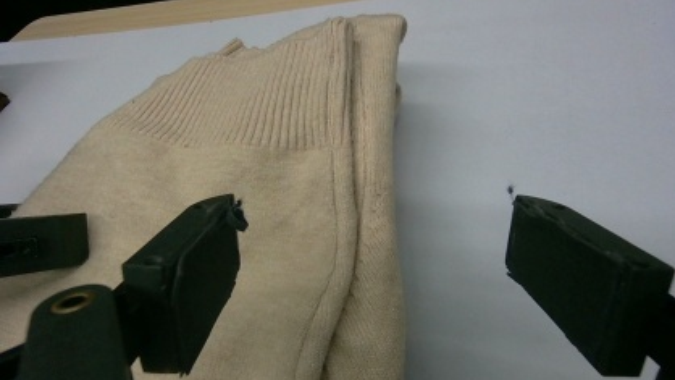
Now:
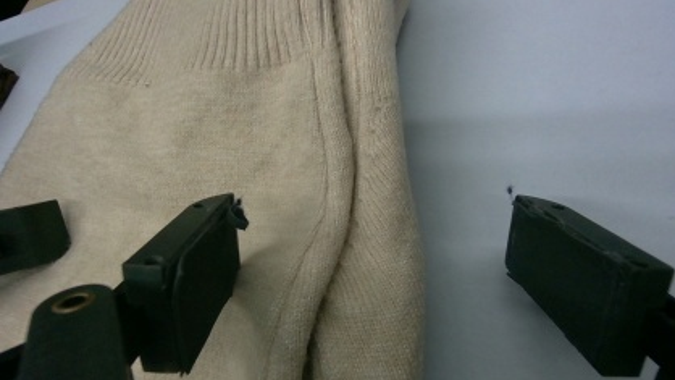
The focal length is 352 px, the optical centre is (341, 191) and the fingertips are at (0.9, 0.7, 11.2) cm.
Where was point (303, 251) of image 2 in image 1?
[319, 295]
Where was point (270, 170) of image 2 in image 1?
[288, 229]
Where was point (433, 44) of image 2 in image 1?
[414, 143]
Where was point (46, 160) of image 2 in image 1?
[76, 194]
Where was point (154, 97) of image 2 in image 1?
[192, 157]
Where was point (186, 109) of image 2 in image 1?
[224, 172]
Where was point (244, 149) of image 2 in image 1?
[268, 210]
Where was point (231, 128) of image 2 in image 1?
[259, 192]
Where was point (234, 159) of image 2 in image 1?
[259, 216]
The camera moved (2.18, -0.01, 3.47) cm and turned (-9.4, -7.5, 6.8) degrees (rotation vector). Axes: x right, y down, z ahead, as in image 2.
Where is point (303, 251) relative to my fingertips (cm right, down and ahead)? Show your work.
Same point in image 1: (319, 295)
Lens distortion: small
Corrected for the turn = (319, 295) rotated by (9.4, 7.5, -6.8) degrees = (374, 234)
Shift in x = 374 − 303 = 71 px
Pixels from centre = 374 − 341 = 33 px
Depth = (focal length × move right − pixels from centre × move ahead) ÷ shift = (352 × 2.18 − 33 × 3.47) ÷ 71 = (767.36 − 114.51) ÷ 71 = 652.85 ÷ 71 = 9.2 cm
Right of the camera = (x − centre x) × depth ÷ focal length = (303 − 341) × 9.2 ÷ 352 = -1.0 cm
Down from the camera = (y − centre y) × depth ÷ focal length = (251 − 191) × 9.2 ÷ 352 = 1.6 cm
Offset = (right, down, depth) − fingertips = (-1.0, 1.6, 9.2) − (0.9, 0.7, 11.2) = (-1.9, 0.9, -2.0) cm
Would the fingertips close on that exact spot? yes
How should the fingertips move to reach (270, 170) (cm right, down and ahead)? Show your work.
Same point in image 1: (288, 229)
Lens distortion: small
Corrected for the turn = (288, 229) rotated by (9.4, 7.5, -6.8) degrees = (336, 174)
Shift in x = 336 − 270 = 66 px
Pixels from centre = 336 − 341 = -5 px
Depth = (focal length × move right − pixels from centre × move ahead) ÷ shift = (352 × 2.18 − (-5) × 3.47) ÷ 66 = (767.36 − (-17.35)) ÷ 66 = 784.71 ÷ 66 = 11.9 cm
Right of the camera = (x − centre x) × depth ÷ focal length = (270 − 341) × 11.9 ÷ 352 = -2.4 cm
Down from the camera = (y − centre y) × depth ÷ focal length = (170 − 191) × 11.9 ÷ 352 = -0.7 cm
Offset = (right, down, depth) − fingertips = (-2.4, -0.7, 11.9) − (0.9, 0.7, 11.2) = (-3.3, -1.4, 0.7) cm
Would the fingertips close on that exact spot? maybe
